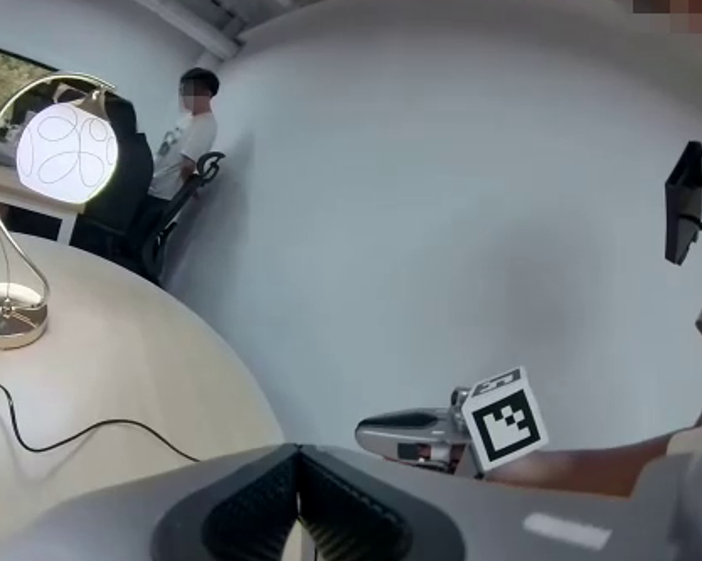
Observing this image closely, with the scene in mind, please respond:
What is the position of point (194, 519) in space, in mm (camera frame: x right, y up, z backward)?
(-36, -59, -38)

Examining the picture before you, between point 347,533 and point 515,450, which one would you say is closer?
point 347,533

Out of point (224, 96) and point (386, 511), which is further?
point (224, 96)

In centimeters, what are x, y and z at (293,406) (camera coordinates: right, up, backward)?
(-19.5, -45.5, -82.4)

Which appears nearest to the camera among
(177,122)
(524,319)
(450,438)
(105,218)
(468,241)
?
(450,438)

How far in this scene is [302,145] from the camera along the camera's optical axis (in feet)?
3.973

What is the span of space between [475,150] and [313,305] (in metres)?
0.755

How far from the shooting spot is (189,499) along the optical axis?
0.148 feet

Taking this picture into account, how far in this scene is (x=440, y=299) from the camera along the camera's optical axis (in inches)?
28.36

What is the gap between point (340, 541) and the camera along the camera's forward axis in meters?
0.065

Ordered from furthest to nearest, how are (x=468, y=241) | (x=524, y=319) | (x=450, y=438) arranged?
(x=468, y=241) > (x=524, y=319) > (x=450, y=438)

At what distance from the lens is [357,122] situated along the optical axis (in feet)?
3.520

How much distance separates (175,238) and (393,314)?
1.837 m

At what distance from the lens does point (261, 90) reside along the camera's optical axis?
1.677 metres

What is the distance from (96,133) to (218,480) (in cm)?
37.6

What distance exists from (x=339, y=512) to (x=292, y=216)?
3.693 ft

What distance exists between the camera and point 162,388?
0.339 meters

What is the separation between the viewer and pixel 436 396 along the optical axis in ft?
2.095

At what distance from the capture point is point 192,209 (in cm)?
168.5

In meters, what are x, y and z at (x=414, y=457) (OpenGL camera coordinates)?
(0.079, -0.190, -0.242)

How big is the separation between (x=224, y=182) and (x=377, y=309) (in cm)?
137.1

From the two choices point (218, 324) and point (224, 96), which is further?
point (224, 96)

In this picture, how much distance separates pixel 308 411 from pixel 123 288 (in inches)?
27.43
